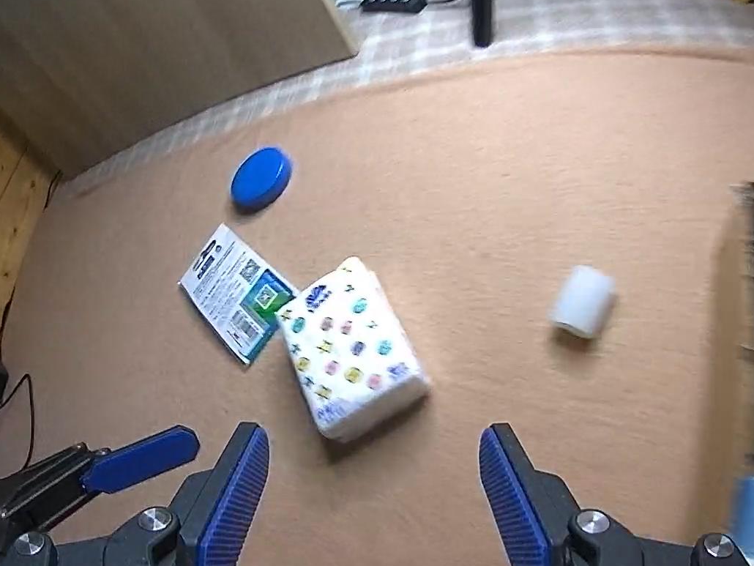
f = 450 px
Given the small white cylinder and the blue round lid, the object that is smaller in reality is the small white cylinder.
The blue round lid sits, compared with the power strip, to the left in the photo.
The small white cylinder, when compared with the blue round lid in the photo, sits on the right.
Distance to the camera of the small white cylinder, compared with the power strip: closer.
